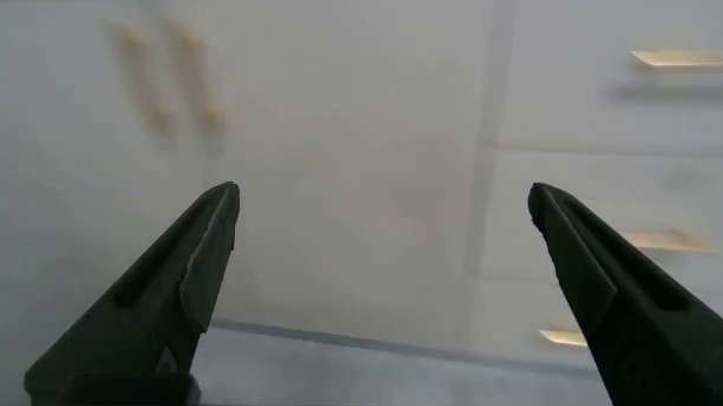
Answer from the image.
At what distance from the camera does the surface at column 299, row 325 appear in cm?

81.0cm

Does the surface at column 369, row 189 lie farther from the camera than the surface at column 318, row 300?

no

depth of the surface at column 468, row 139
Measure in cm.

46.1cm

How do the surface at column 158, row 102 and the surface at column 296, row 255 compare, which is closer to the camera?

the surface at column 158, row 102

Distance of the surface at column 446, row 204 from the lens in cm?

52.6cm

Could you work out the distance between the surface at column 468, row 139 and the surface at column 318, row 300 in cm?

43.0cm

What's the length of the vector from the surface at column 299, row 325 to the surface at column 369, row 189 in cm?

41.4cm

